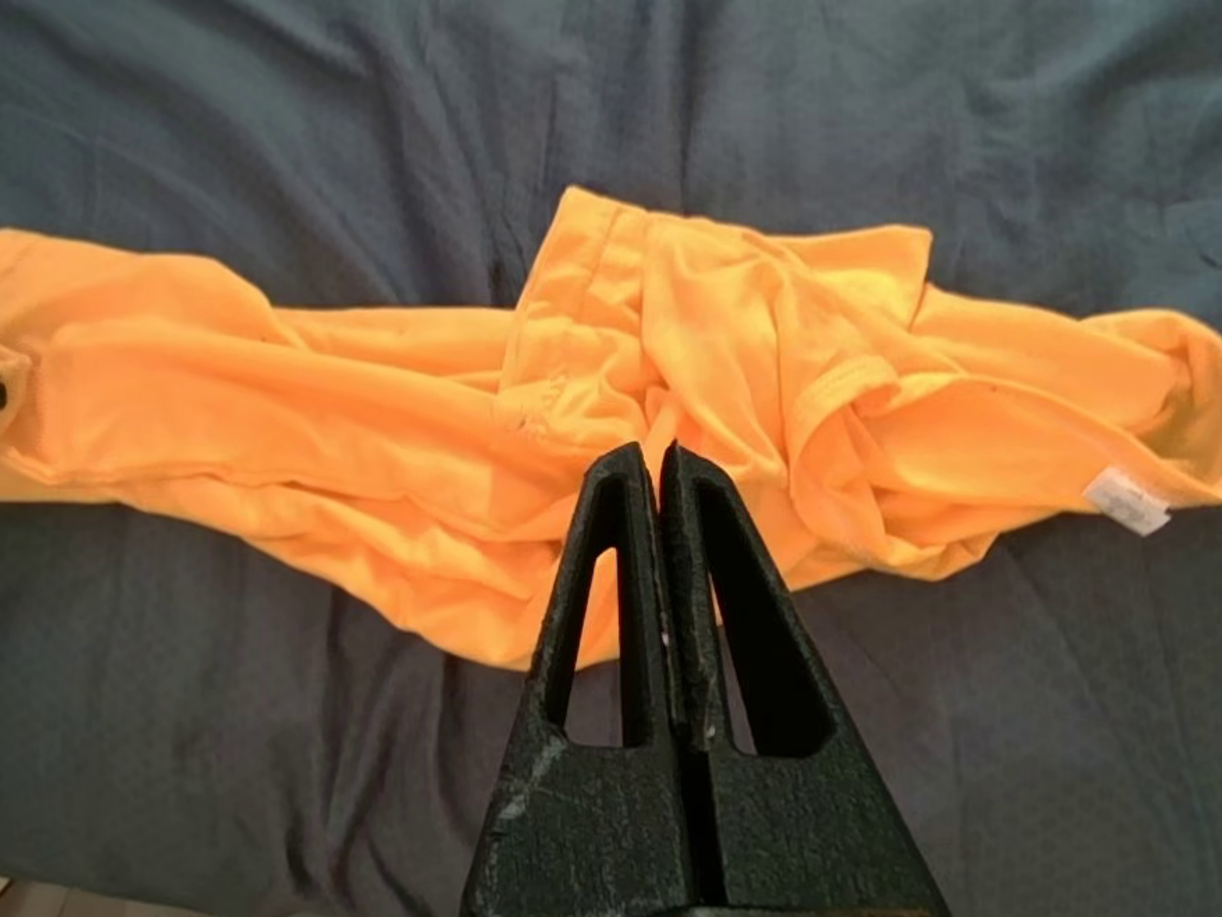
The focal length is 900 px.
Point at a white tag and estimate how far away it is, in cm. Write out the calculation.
Position in the image: (1125, 503)
Edge pixels: (1093, 479), (1159, 526)
Span in the image = sqrt((1159 - 1093)**2 + (526 - 479)**2) = 81 px
Physical span ~ 3.1 cm
Depth = focal length * physical span / span in the image = 900 * 3.1 / 81 = 34.4 cm
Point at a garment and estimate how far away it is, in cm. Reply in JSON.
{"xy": [369, 436], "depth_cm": 38.4}
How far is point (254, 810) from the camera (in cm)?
38.1
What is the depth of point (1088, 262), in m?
0.392
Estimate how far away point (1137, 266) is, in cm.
38.9
